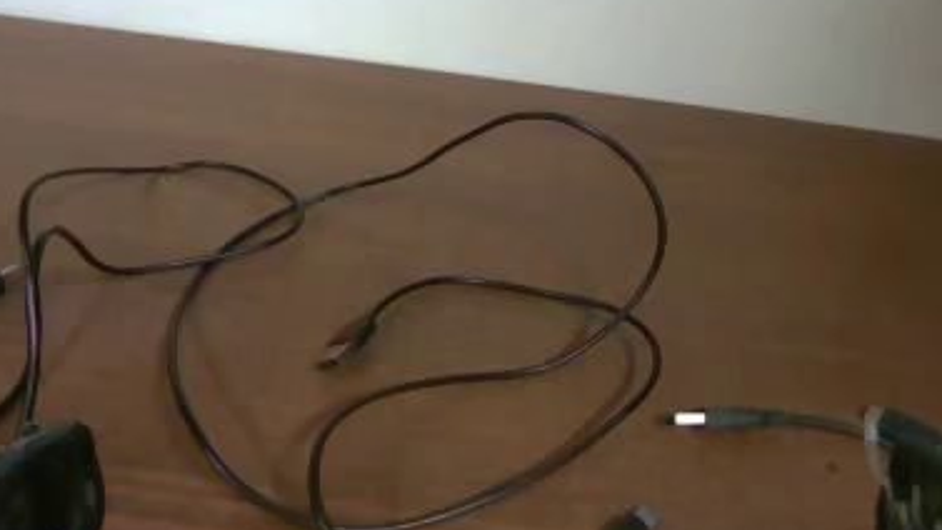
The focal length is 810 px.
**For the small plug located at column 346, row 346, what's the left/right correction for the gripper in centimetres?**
left: 6.6 centimetres

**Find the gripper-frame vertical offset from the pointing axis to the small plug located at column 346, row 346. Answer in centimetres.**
down: 14.0 centimetres

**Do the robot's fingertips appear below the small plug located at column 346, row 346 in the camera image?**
yes

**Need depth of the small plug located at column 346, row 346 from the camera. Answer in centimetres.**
34.6 centimetres

